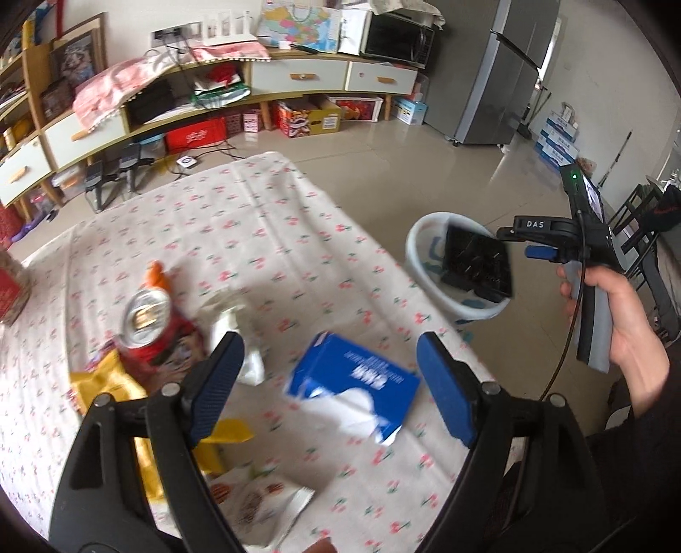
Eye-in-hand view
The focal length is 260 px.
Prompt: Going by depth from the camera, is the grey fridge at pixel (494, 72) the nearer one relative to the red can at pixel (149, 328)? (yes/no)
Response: no

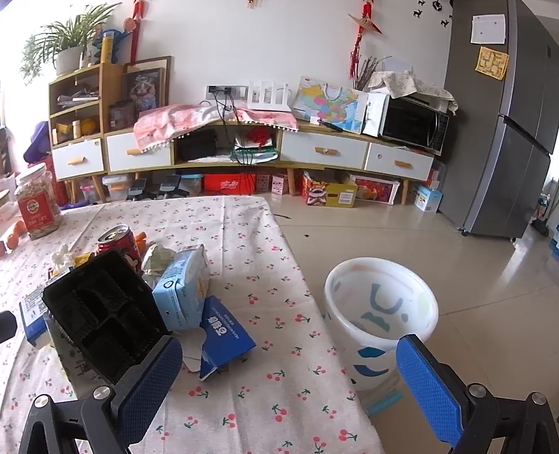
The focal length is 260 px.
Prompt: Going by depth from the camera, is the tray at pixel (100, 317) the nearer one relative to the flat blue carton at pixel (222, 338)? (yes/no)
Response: yes

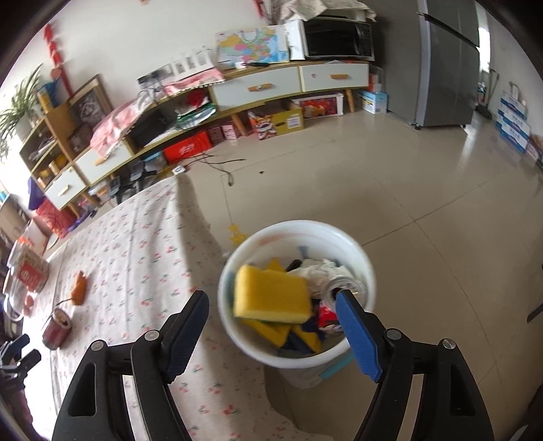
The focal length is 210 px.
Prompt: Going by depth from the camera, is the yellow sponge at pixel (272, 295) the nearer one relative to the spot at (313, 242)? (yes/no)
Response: yes

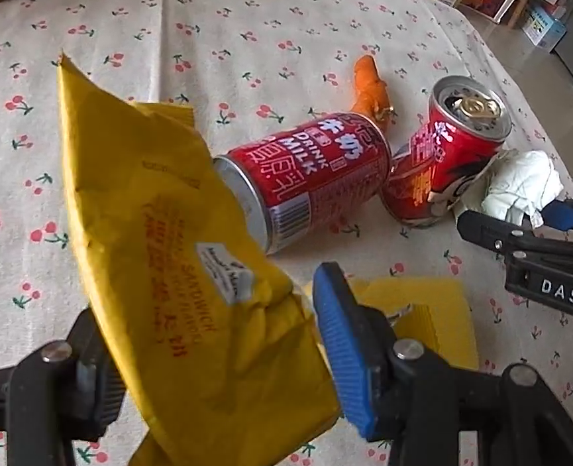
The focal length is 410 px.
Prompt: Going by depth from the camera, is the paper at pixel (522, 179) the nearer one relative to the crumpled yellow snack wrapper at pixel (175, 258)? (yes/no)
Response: no

